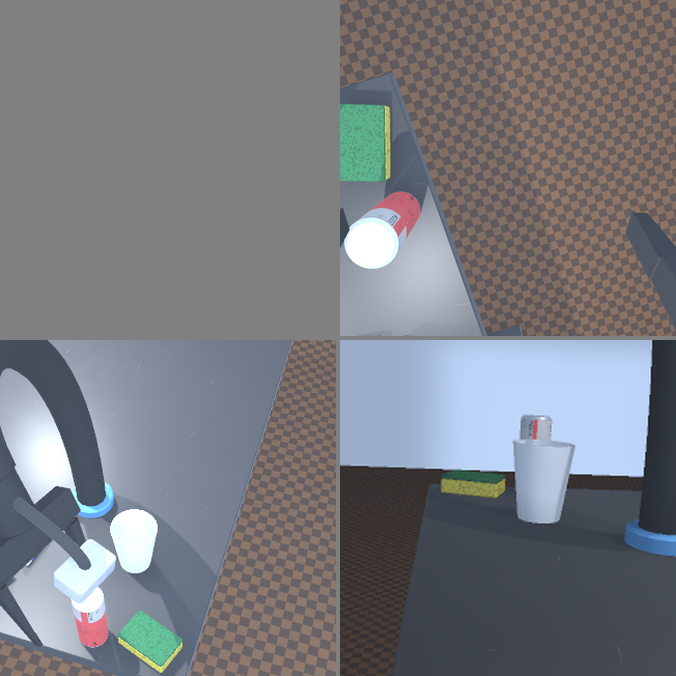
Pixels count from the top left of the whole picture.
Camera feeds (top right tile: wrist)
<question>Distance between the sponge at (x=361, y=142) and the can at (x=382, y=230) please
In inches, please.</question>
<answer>Approx. 5.6 inches</answer>
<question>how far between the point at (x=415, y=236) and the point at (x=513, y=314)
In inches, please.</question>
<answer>Approx. 35.7 inches</answer>
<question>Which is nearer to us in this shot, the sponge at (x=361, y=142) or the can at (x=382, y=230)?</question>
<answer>The can</answer>
